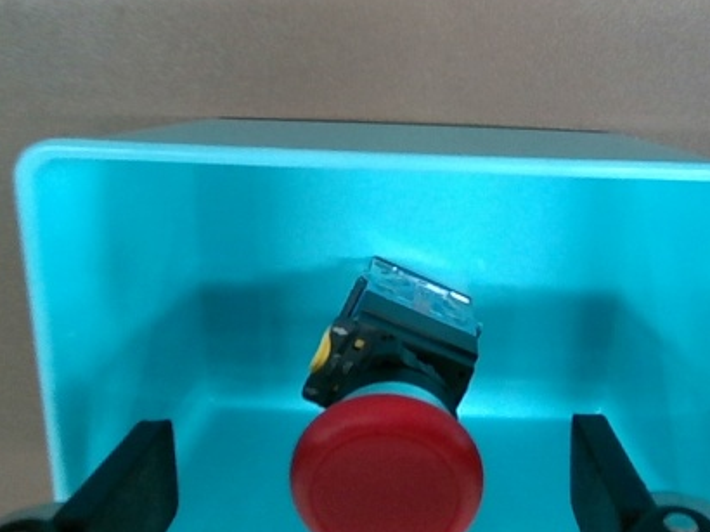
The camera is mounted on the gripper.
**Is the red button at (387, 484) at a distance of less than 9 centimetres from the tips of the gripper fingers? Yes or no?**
yes

